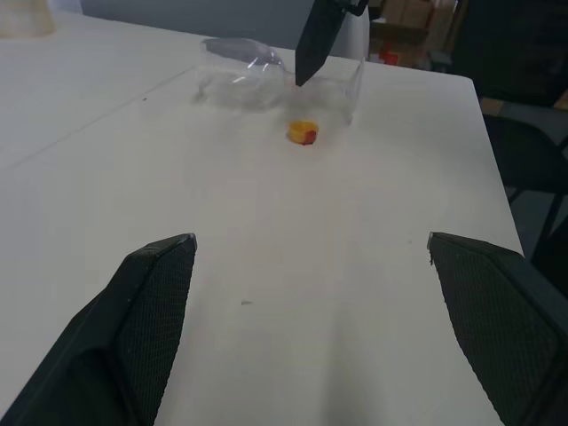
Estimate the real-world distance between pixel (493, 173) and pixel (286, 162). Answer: 20 cm
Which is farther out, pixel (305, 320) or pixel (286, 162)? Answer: Pixel (286, 162)
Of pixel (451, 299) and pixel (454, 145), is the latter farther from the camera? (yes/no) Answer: Yes
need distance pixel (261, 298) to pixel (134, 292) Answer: 13 cm
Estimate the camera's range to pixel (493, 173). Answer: 33 cm
